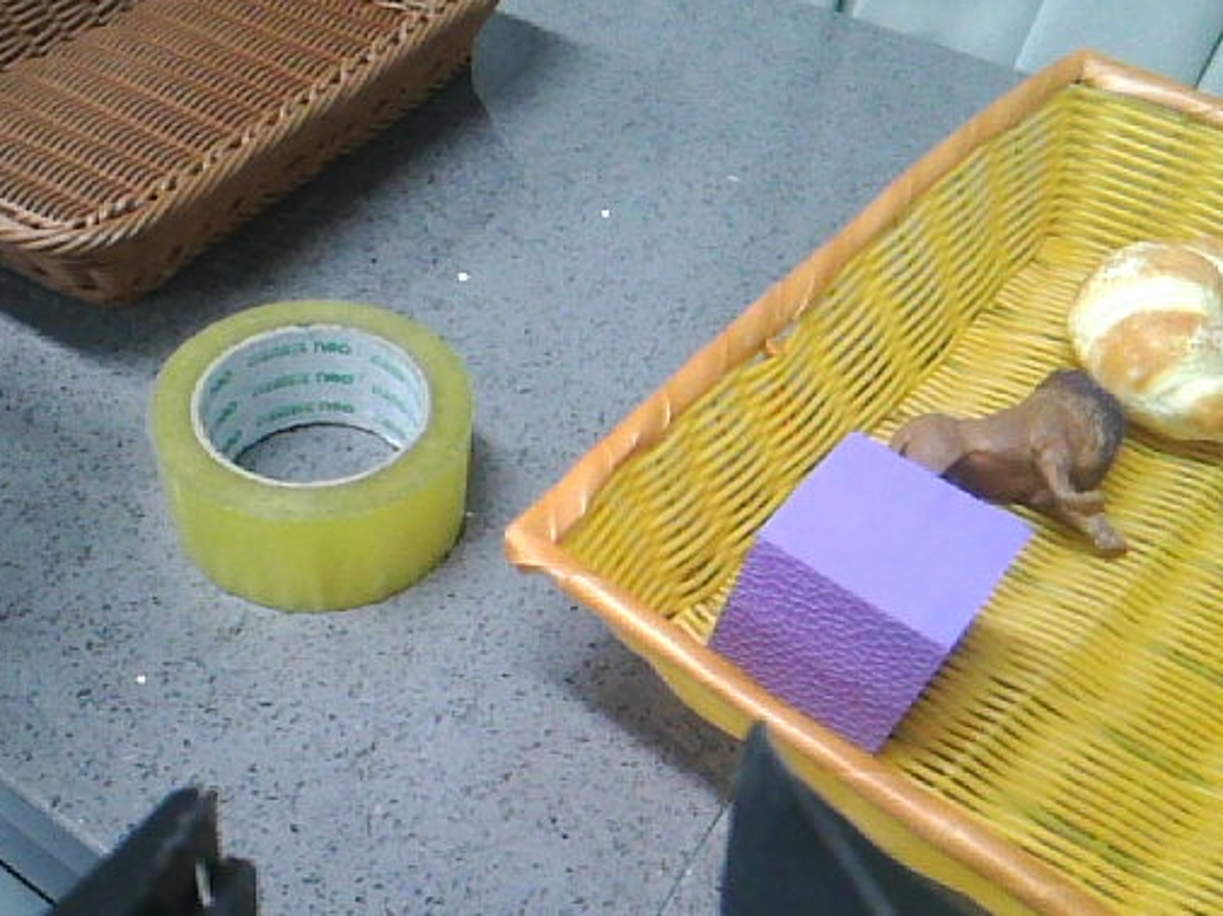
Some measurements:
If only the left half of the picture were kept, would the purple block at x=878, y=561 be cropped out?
Yes
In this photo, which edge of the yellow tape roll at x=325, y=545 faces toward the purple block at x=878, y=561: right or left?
Right
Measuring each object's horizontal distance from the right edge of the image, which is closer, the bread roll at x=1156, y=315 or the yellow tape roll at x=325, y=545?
The bread roll
